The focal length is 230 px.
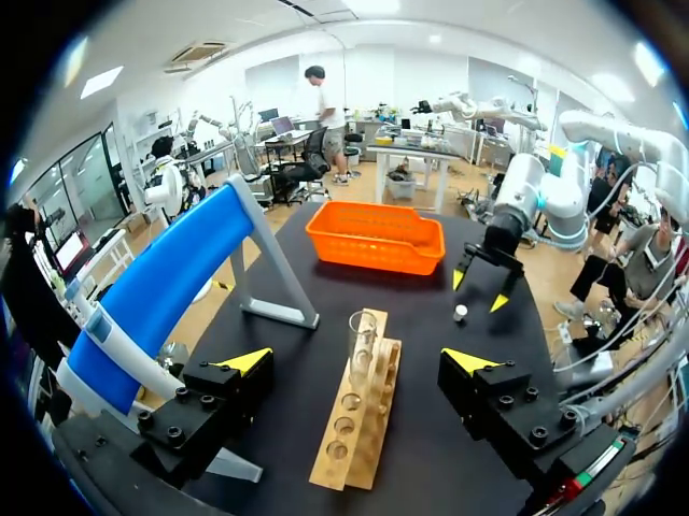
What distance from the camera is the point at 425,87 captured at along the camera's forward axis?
342.5 cm

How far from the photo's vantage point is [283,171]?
7.253 feet

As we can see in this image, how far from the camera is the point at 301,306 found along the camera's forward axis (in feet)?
1.21

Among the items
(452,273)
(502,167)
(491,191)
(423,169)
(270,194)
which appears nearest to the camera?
(452,273)

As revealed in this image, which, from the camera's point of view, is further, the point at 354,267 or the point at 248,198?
the point at 354,267

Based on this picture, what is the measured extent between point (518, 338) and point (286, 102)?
19.601 ft

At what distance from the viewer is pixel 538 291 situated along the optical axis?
1418mm

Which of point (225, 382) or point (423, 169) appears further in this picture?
point (423, 169)

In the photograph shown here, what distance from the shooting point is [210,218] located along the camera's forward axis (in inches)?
8.04

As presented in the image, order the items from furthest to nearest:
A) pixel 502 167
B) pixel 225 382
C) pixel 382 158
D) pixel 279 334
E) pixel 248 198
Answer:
pixel 502 167
pixel 382 158
pixel 279 334
pixel 248 198
pixel 225 382

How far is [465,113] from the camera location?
3.948 ft

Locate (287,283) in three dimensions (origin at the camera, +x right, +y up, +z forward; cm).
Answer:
(-10.1, -2.2, 33.5)

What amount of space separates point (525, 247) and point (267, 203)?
2.88 metres

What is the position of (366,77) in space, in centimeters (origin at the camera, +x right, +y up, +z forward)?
(24.1, 402.6, 355.5)

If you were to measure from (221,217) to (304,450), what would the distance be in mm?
320

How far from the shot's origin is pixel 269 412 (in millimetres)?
278

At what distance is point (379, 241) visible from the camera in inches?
17.36

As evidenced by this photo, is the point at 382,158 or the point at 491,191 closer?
the point at 382,158

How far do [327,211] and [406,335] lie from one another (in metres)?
0.36

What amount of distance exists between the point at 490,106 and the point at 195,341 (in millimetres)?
2534

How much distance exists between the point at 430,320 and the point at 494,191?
211.3 centimetres

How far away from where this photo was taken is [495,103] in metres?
1.02

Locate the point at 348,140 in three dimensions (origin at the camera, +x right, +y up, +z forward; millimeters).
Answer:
(-99, 1884, 2967)
